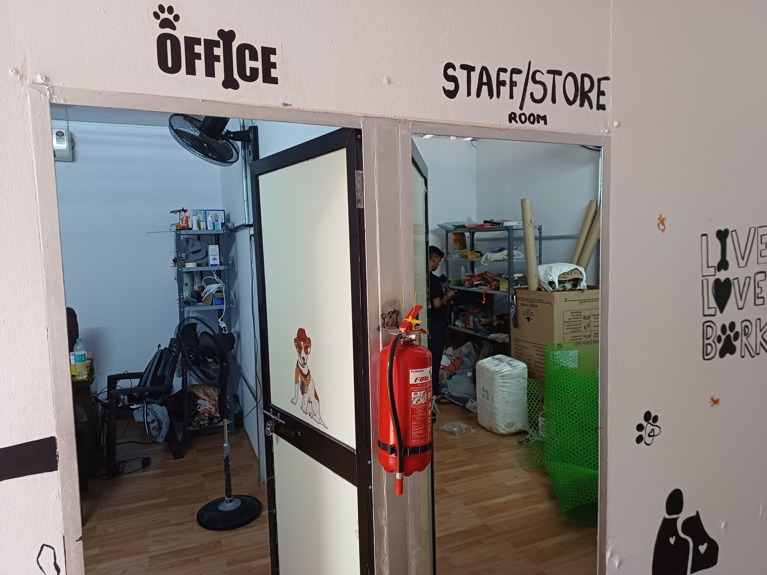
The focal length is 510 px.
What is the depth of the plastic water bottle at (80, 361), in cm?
338.0
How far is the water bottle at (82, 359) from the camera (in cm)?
338.0
